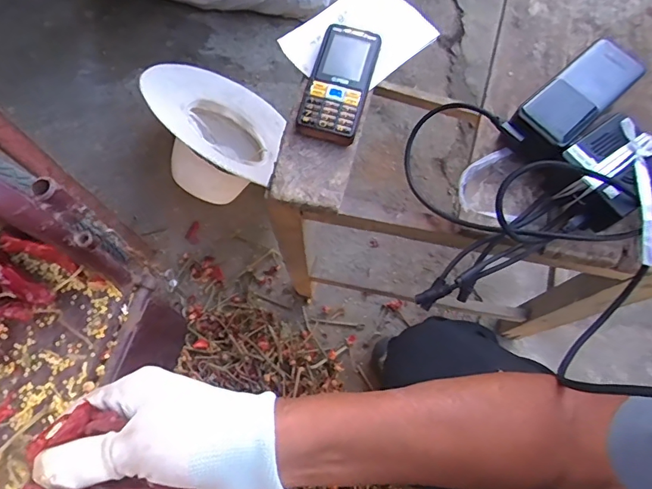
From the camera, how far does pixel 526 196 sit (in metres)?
0.427

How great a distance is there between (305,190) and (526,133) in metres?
0.200

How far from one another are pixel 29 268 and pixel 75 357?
4.04 inches

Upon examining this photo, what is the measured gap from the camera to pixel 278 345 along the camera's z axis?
766 millimetres

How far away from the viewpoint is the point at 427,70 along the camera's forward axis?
3.170 ft

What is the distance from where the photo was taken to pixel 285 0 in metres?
0.965

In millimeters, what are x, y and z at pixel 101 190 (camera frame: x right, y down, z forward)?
(-450, -109, 911)

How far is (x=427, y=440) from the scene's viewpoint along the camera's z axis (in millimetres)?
289

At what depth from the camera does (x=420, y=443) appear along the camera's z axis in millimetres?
287

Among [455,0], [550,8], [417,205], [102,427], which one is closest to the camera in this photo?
[102,427]

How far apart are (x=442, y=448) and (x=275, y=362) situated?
491 millimetres

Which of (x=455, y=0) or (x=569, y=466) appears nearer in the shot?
(x=569, y=466)

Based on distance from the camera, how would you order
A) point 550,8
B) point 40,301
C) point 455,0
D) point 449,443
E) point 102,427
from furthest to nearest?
1. point 455,0
2. point 550,8
3. point 40,301
4. point 449,443
5. point 102,427

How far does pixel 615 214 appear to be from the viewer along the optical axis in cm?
38.1

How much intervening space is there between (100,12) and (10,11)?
21.7cm

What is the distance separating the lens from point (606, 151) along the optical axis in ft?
1.277

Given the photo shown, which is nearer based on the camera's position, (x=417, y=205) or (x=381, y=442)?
(x=381, y=442)

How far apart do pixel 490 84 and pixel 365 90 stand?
4.96 inches

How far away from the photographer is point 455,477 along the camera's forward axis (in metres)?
0.305

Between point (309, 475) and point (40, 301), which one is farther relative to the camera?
point (40, 301)

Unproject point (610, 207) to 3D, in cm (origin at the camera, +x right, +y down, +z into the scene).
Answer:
(22.9, -3.0, 37.8)

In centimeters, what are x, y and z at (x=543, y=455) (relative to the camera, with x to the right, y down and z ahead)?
(14.1, 13.7, 30.5)

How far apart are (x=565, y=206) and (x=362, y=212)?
182mm
